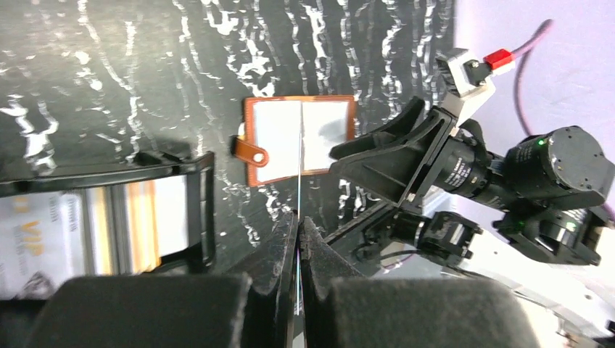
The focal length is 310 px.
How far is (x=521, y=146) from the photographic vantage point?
0.946ft

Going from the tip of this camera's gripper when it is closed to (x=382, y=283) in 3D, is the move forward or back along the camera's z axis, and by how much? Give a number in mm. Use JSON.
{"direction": "back", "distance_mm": 116}

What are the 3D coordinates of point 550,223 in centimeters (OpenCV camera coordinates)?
(25.1, 4.7, 31.2)

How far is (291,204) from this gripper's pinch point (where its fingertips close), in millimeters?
285

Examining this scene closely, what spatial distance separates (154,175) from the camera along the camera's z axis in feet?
0.737

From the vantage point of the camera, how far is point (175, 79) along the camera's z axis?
29.7 cm

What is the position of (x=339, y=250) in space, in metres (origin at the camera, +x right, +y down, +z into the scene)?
(0.064, 0.124, 0.533)

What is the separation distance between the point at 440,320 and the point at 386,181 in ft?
0.980

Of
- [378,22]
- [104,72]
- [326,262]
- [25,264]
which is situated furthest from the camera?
[378,22]

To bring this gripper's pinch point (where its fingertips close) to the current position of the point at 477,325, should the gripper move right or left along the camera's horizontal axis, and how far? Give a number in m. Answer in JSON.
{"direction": "right", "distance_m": 0.019}

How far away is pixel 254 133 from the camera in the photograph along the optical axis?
36.2 cm

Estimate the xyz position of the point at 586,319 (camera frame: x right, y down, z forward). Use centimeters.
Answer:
(38.7, 19.3, 42.2)

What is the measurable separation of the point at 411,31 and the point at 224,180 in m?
0.419

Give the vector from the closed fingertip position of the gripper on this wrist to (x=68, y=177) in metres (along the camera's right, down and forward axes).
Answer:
(-0.142, -0.017, 0.042)

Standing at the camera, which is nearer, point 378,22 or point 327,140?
point 327,140

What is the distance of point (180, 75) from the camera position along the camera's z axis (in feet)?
0.983

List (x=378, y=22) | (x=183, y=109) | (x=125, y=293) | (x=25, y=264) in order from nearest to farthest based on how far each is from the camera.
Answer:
(x=125, y=293)
(x=25, y=264)
(x=183, y=109)
(x=378, y=22)

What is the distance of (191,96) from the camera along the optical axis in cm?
31.1

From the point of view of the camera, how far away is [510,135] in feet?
2.207

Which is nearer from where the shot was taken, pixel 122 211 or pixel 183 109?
pixel 122 211

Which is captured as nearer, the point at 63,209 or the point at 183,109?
the point at 63,209

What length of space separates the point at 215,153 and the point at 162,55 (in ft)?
0.354

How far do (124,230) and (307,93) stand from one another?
0.267m

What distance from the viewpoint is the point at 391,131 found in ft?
1.181

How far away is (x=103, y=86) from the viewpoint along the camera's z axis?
0.260 m

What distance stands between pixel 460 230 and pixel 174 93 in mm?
475

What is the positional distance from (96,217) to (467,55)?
1.145ft
